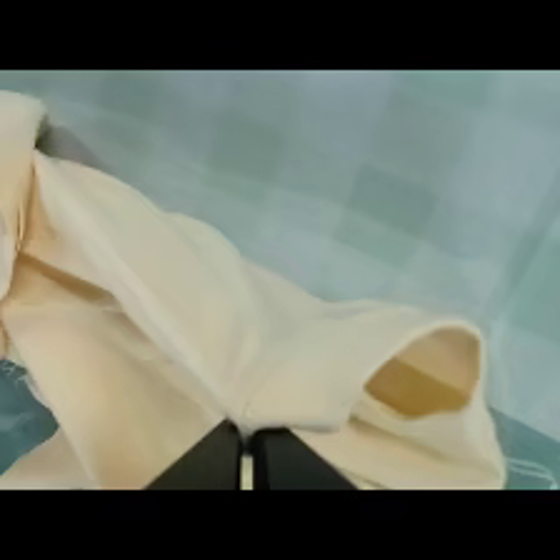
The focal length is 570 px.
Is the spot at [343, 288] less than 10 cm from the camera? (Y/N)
N
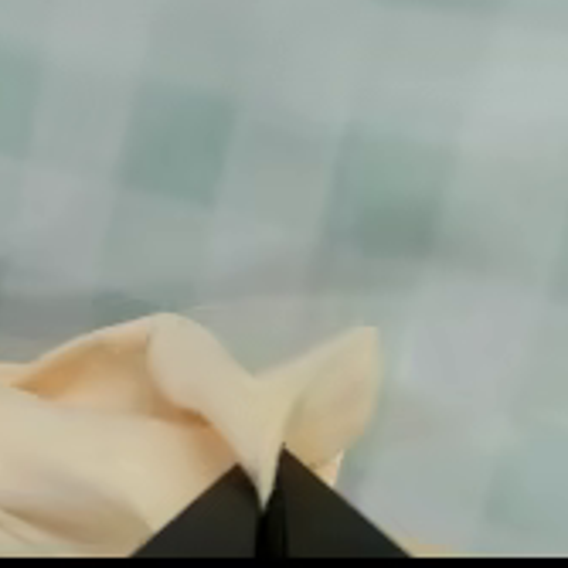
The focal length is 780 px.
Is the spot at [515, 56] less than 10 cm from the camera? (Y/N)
N
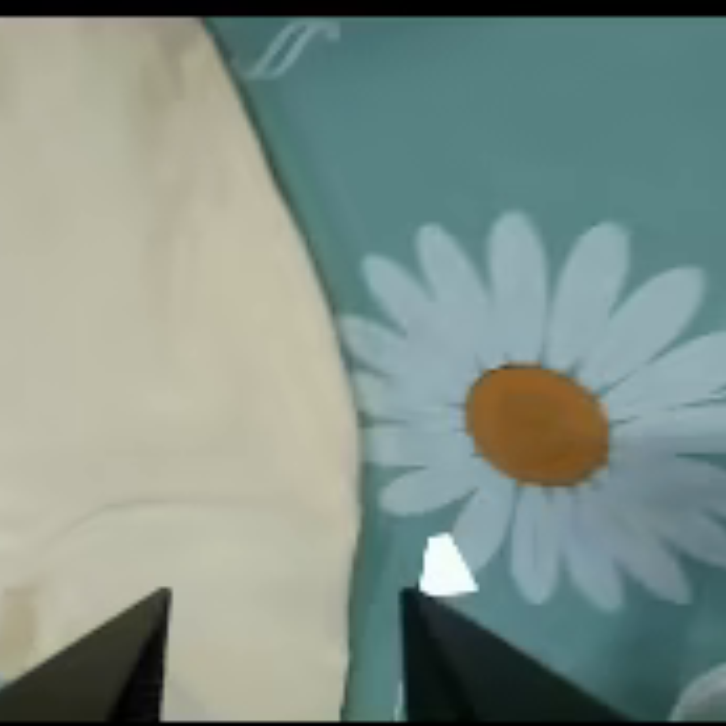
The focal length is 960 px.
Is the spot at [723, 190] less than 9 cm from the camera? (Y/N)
N
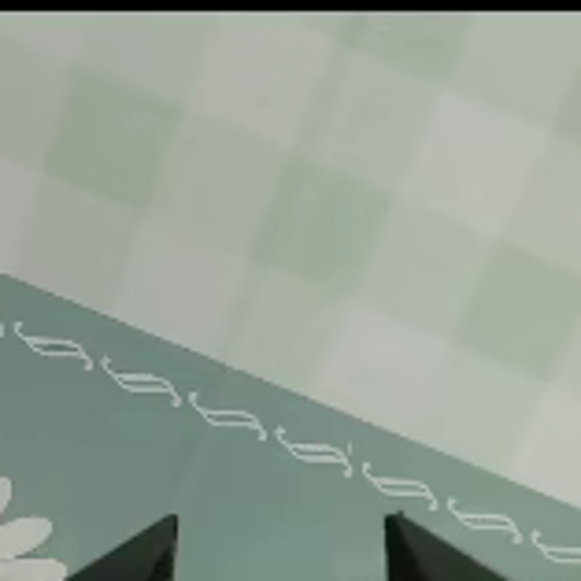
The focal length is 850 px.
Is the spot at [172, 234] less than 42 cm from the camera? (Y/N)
Y
